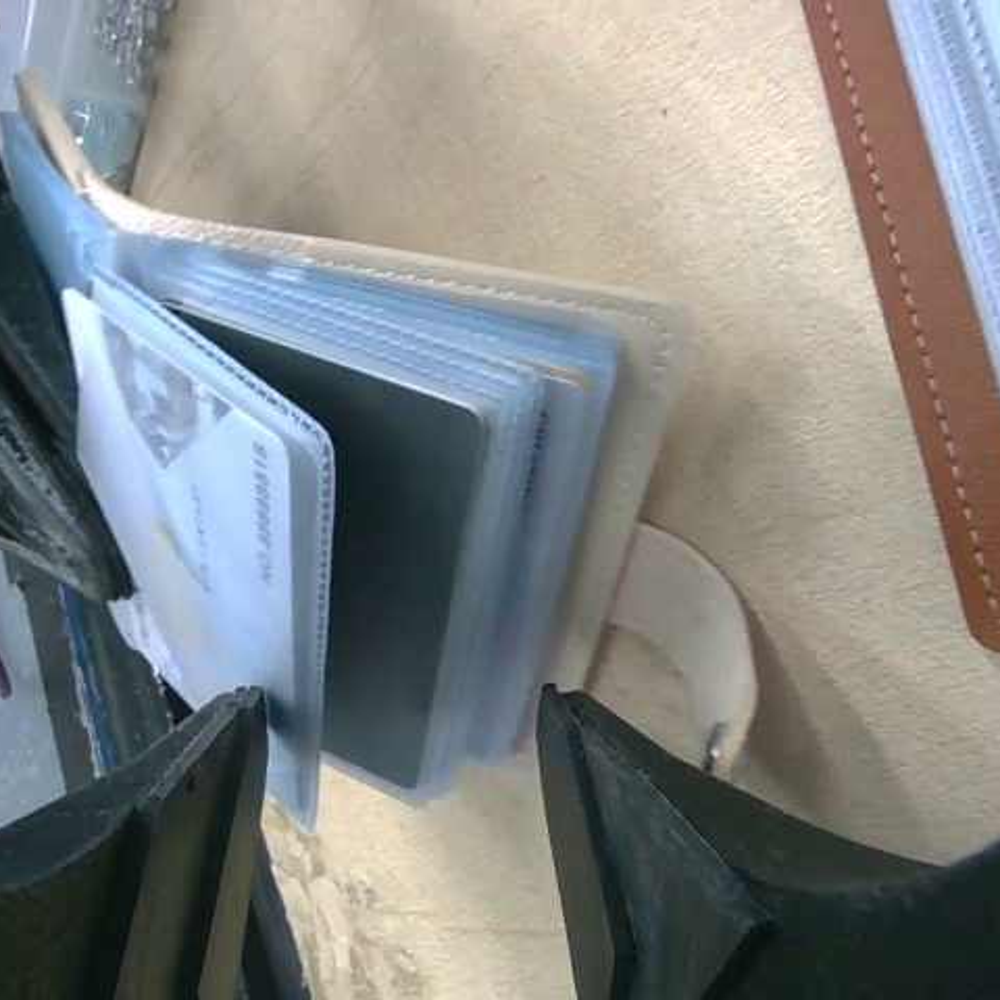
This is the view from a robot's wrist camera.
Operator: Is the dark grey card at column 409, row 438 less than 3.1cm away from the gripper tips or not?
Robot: nope
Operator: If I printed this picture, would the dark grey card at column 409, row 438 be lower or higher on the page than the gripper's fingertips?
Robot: higher
